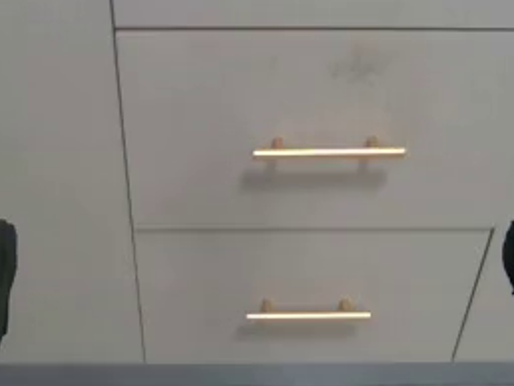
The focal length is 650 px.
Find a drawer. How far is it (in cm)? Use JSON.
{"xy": [212, 273], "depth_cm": 73.5}
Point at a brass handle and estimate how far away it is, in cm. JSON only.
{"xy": [371, 152], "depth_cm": 62.7}
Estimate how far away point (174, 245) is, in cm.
71.2
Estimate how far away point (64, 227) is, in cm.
70.1
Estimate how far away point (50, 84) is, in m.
0.599
